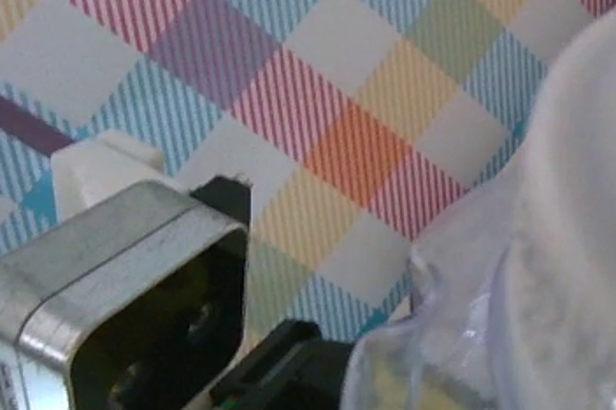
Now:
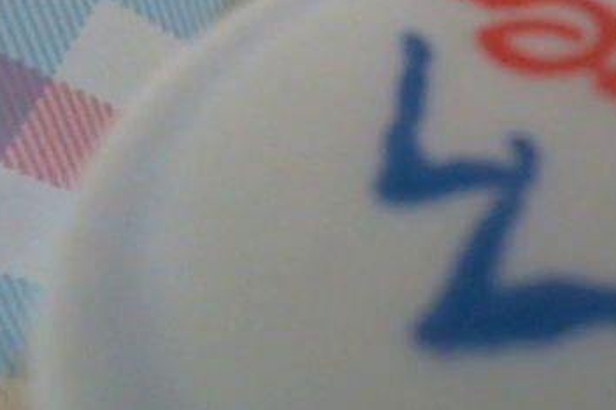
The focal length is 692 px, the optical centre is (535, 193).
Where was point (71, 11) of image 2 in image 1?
out of view
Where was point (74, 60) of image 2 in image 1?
[302, 32]
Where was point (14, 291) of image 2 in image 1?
hidden
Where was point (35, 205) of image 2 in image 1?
[246, 154]
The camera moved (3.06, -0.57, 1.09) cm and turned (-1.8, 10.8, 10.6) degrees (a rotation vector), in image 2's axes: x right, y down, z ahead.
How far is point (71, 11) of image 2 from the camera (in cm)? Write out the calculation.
In image 1: out of view, so can't triangulate
Estimated depth ≈ 60.6 cm
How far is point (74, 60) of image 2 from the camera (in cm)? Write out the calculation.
In image 1: (302, 32)
Lens distortion: too large to triangulate
Estimated depth ≈ 61.3 cm
